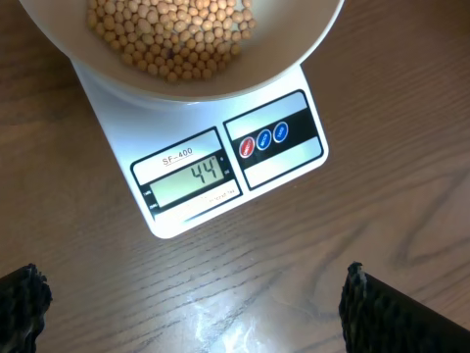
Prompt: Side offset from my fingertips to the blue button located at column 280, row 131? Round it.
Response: Right: 6 centimeters

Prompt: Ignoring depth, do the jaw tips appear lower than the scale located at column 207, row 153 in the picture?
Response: Yes

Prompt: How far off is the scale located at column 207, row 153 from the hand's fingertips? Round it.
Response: Roughly 15 centimeters

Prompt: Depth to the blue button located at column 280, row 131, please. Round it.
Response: Roughly 24 centimeters

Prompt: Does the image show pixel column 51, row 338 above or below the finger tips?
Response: Below

